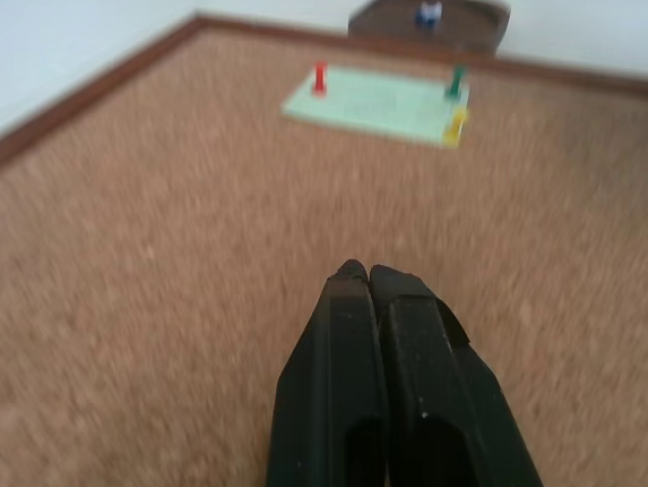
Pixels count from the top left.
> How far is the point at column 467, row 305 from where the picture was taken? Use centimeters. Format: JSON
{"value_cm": 12.2}
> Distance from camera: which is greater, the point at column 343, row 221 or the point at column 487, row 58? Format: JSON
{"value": "point at column 487, row 58"}
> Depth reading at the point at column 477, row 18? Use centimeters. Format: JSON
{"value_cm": 27.4}
